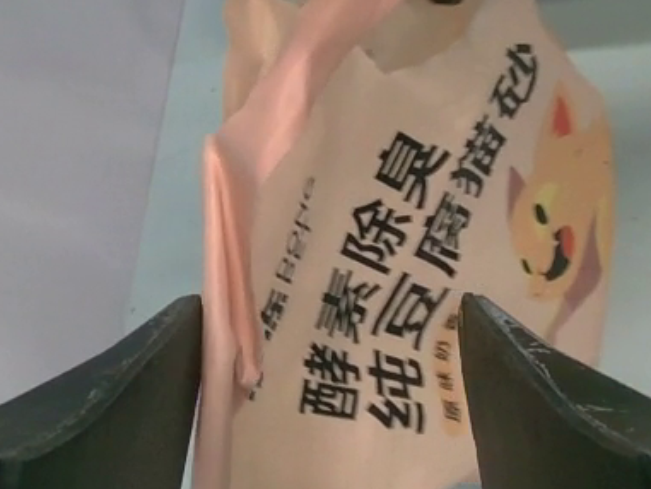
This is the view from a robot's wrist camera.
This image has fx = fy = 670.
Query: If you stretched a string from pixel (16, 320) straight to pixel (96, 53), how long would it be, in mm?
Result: 221 millimetres
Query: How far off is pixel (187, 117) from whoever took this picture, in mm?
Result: 585 millimetres
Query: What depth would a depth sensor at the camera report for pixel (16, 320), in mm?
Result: 498 millimetres
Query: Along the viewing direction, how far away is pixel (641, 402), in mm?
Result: 87 millimetres
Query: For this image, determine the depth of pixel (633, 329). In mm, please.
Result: 363 millimetres
